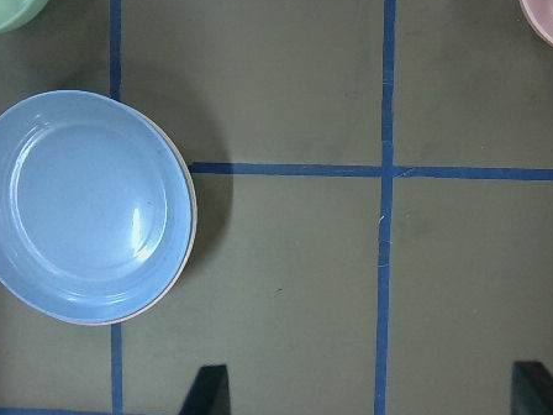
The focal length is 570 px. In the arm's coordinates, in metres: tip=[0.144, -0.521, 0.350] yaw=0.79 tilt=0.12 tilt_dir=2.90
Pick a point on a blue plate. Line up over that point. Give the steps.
Blue plate: pixel (83, 209)
Going straight down, the gripper lands at: (365, 238)
Offset right in the picture ≈ -0.254 m
Offset up in the picture ≈ 0.032 m
Picture right, in the arm's axes = (cos(yaw), sin(yaw)) = (cos(0.79), sin(0.79)) = (0.704, 0.710)
Picture up, in the arm's axes = (-sin(yaw), cos(yaw)) = (-0.710, 0.704)
Move = offset right * picture right + offset up * picture up = -0.254 * (0.704, 0.710) + 0.032 * (-0.710, 0.704) = (-0.202, -0.158) m
Goal = tip + move = (0.144, -0.521) + (-0.202, -0.158) = (-0.058, -0.679) m
Distance to move = sqrt((-0.202)^2 + (-0.158)^2) = 0.256 m
Lined up already (within 0.02 m)? 0.256 >= 0.02, so no
